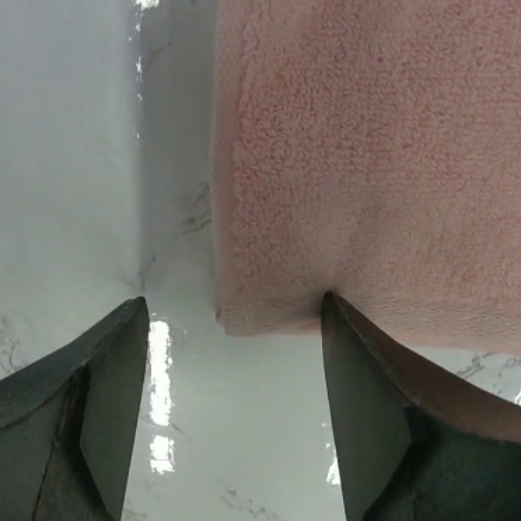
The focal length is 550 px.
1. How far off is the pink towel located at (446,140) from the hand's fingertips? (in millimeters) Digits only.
70
